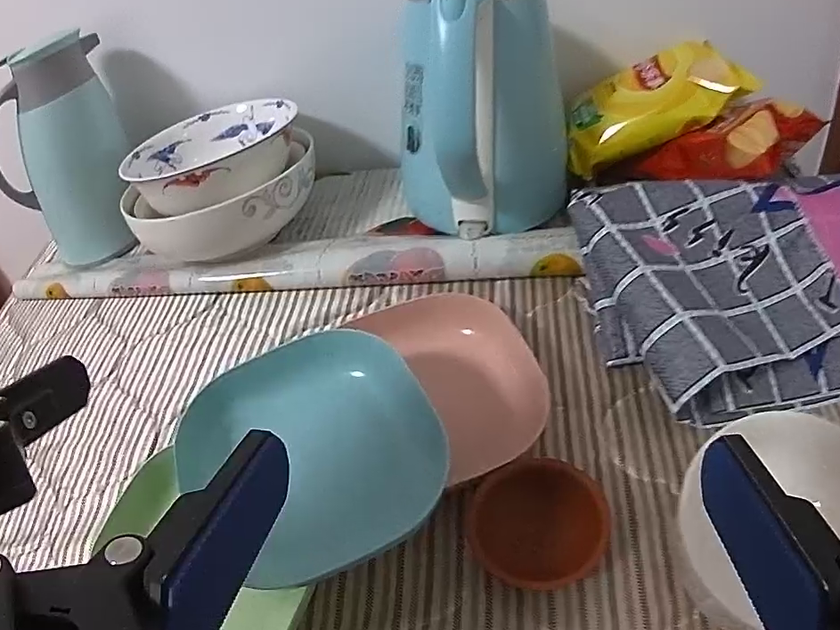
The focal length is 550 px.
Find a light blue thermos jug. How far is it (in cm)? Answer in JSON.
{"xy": [462, 197], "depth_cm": 40.7}
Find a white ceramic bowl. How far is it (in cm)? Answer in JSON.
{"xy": [249, 221], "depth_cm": 41.1}
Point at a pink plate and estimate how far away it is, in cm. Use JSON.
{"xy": [467, 354], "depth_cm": 37.5}
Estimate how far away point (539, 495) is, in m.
0.28
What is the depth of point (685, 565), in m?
0.21
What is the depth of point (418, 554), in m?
0.27
